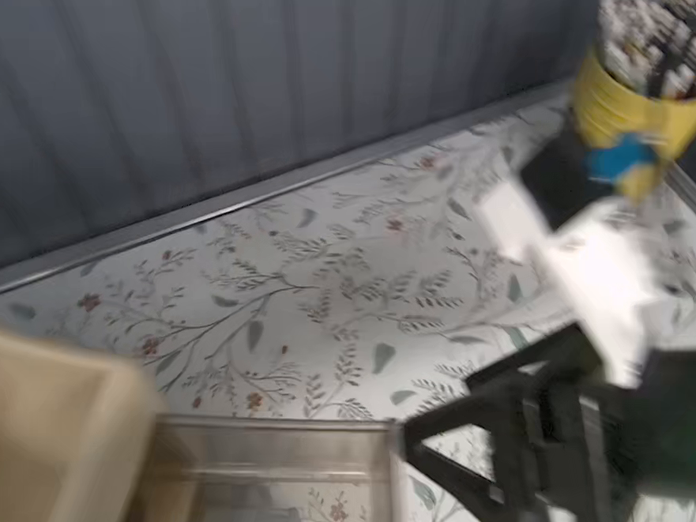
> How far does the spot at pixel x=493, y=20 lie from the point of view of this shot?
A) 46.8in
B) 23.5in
B)
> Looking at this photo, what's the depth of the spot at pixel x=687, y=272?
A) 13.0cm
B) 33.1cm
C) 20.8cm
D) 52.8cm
D)
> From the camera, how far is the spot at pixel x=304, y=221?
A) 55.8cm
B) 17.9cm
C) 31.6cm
A)
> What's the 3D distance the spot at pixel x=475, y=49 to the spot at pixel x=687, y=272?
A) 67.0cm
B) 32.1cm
B)
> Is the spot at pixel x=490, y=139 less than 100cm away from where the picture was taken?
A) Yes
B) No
A)
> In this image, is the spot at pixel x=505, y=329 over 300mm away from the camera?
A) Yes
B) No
A)
